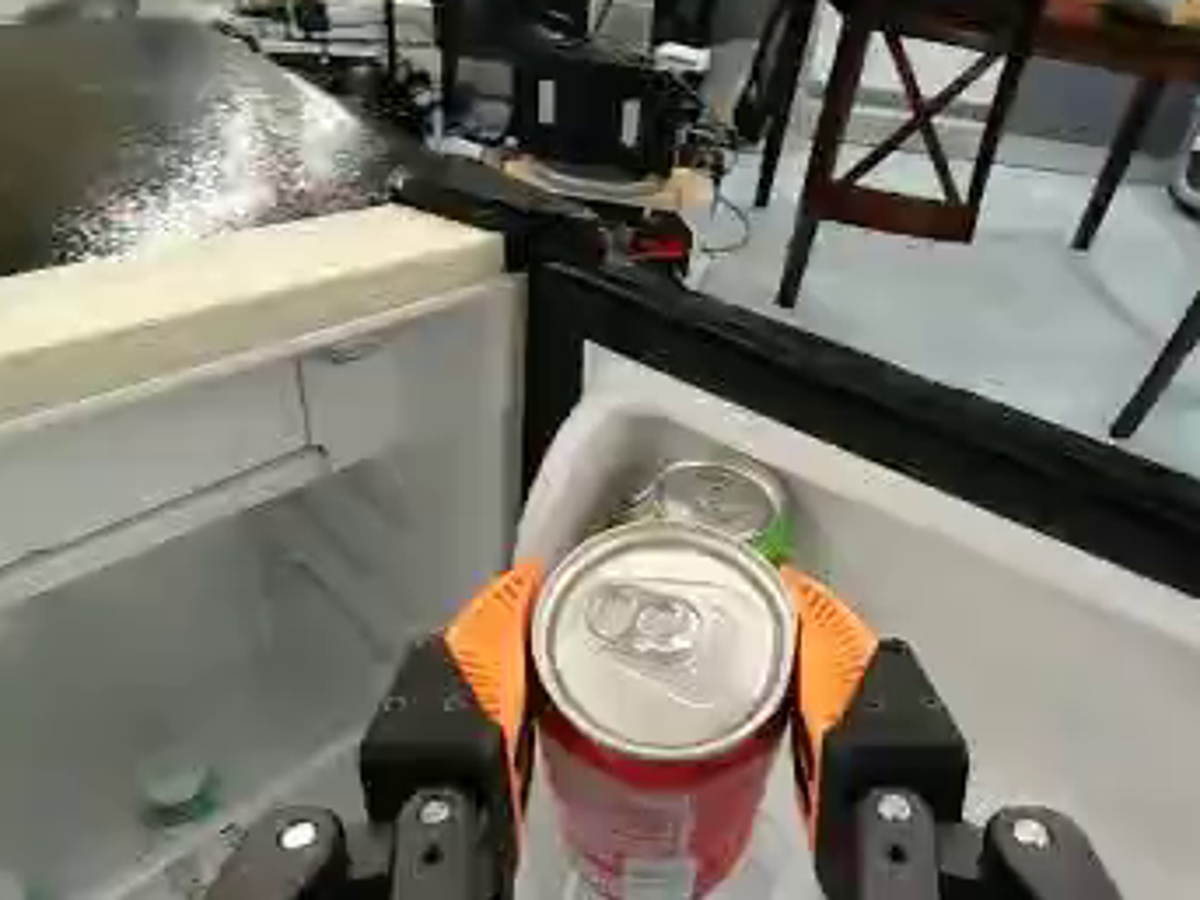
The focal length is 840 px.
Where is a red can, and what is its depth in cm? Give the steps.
Pixel: (659, 625)
Opposite edges: (547, 716), (781, 716)
Size in pixels = 781 − 547 = 234 px
Physical size ≈ 4.1 cm
Depth = focal length × physical size ÷ size in pixels = 840 × 4.1 ÷ 234 = 14.7 cm
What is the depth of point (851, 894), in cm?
11.6
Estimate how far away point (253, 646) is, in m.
0.733
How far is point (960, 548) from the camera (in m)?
0.324
